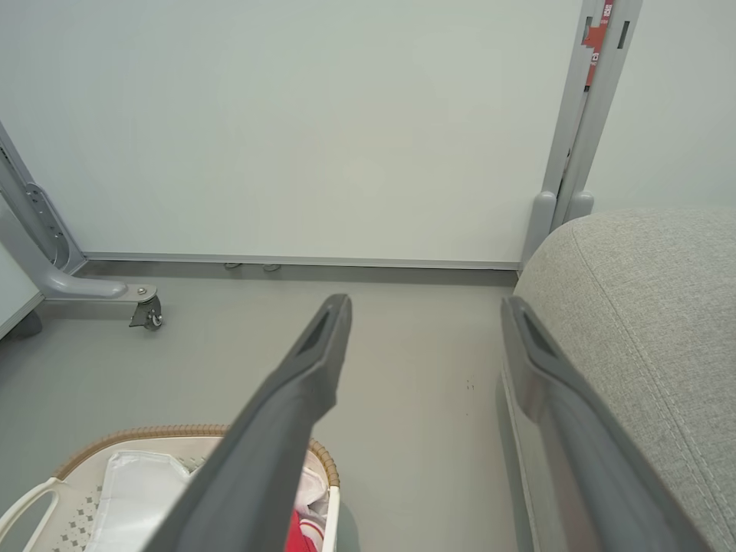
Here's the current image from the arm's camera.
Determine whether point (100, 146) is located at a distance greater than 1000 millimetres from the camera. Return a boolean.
false
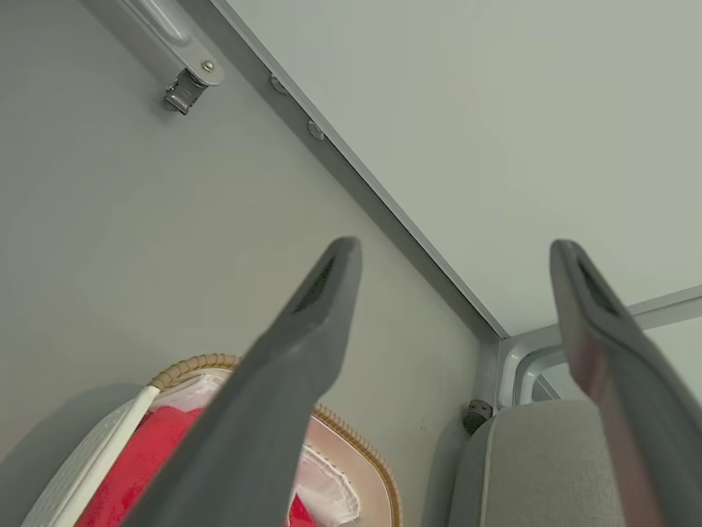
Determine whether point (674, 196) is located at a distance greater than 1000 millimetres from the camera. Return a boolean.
false
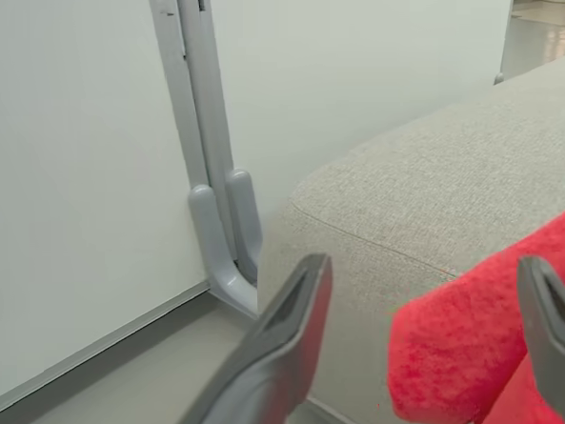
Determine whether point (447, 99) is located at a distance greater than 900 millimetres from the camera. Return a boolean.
true
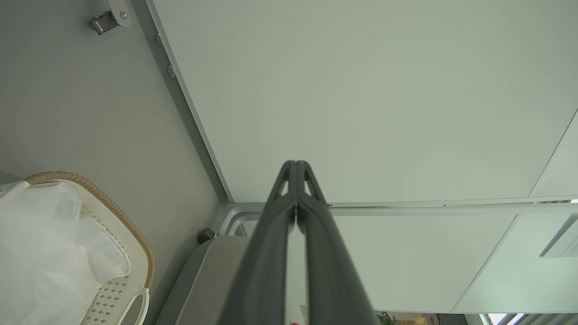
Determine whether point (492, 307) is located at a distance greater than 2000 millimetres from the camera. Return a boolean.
false
